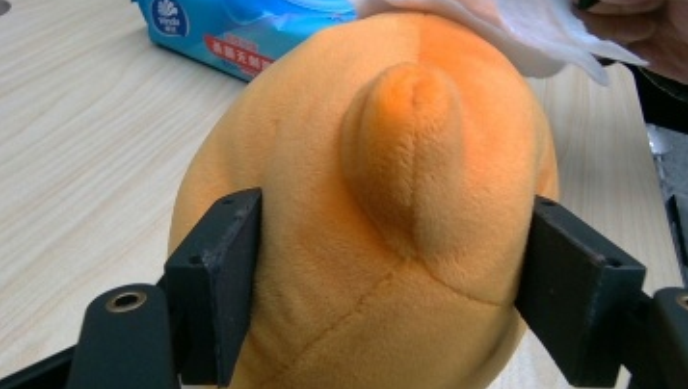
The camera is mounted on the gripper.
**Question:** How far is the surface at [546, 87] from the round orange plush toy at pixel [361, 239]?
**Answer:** 12.9 inches.

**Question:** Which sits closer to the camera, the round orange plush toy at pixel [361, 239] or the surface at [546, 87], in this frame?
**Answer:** The round orange plush toy at pixel [361, 239].

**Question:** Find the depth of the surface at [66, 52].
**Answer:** 11.7 inches.

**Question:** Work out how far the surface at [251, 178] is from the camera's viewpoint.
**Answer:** 3.7 inches.

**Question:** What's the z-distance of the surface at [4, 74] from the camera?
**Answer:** 10.7 inches.

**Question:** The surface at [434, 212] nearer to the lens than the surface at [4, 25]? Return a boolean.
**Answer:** True

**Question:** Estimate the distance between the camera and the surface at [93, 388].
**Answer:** 1.9 inches.

